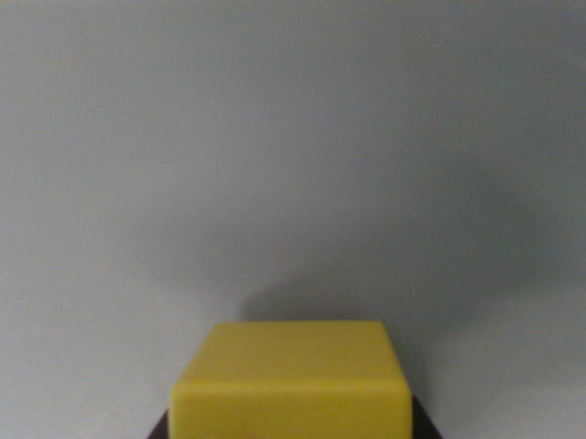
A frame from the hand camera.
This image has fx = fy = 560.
Q: Which is the closer of the two, point [455, 301] or the yellow cube at [291, 380]?
A: The yellow cube at [291, 380] is in front.
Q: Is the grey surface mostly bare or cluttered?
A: The grey surface is mostly bare.
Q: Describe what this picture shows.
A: A yellow block sits at the bottom edge of the view against a plain grey surface with soft shadows, with small dark parts on either side of it.
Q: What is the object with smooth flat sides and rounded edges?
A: It looks like a yellow block.
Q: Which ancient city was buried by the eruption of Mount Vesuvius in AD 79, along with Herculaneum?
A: Pompeii
